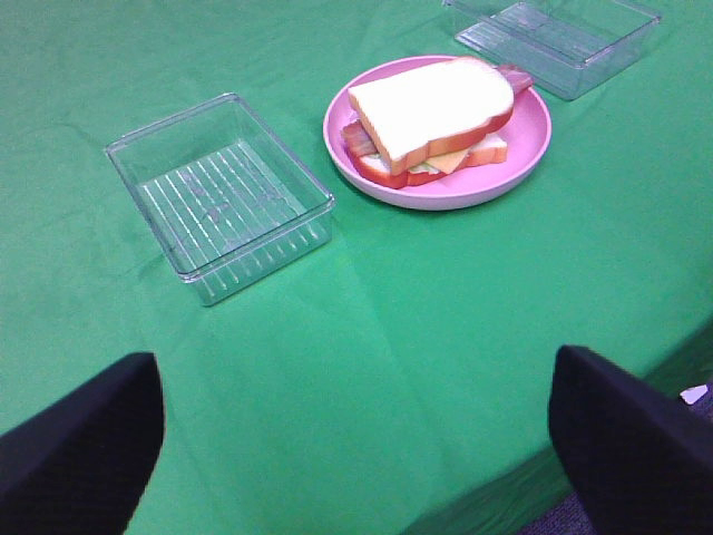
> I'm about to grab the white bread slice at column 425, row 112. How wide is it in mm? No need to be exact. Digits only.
140
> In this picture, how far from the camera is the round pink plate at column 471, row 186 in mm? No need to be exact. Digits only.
497
